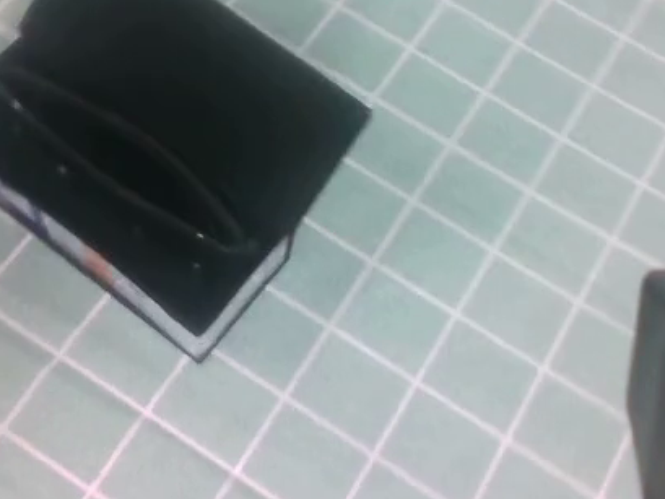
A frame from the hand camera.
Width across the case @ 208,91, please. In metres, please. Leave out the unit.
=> 0.164
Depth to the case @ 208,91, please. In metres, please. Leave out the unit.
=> 0.442
